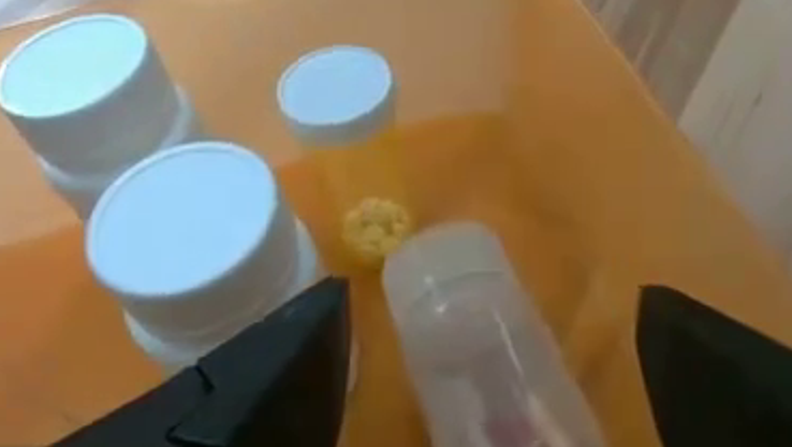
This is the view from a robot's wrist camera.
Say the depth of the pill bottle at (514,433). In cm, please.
Approximately 15cm.
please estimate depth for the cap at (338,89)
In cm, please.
It's roughly 17cm from the lens.
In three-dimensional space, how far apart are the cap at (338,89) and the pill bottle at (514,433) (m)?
I get 0.09m.
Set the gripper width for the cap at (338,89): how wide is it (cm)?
About 3cm.
